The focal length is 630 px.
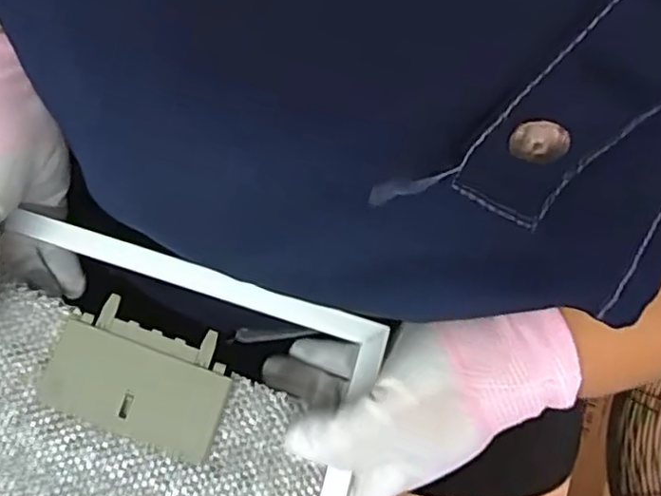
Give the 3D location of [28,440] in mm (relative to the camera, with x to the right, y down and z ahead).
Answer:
(-143, 89, 302)

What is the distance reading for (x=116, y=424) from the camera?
30.2cm

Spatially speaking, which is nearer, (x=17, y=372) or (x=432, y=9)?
(x=432, y=9)

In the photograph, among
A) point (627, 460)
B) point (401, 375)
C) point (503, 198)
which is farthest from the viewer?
point (627, 460)

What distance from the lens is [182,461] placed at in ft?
1.00

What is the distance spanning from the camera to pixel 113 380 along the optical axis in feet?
1.00

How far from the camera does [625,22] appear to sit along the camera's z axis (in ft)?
0.45

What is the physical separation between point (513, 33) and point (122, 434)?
9.85 inches

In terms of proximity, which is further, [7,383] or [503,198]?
[7,383]

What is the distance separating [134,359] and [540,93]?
0.23 meters

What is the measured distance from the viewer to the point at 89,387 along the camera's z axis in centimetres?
30.3

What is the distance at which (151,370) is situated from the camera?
12.03 inches

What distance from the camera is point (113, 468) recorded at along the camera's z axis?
0.997 feet

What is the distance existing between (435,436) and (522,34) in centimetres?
17.7

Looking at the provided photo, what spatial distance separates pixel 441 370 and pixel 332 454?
0.06 m

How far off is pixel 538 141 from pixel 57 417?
25.6cm

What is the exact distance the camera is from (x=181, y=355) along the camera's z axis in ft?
1.01

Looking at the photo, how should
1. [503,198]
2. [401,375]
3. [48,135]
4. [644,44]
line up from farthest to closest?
[48,135] → [401,375] → [503,198] → [644,44]

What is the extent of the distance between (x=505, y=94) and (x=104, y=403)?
23.7 centimetres

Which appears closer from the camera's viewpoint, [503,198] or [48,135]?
[503,198]

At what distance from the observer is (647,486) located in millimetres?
719

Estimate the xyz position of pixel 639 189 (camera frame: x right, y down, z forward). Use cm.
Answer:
(7.8, -1.6, 16.7)

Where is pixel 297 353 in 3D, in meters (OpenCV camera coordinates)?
(-0.019, 0.055, 0.351)
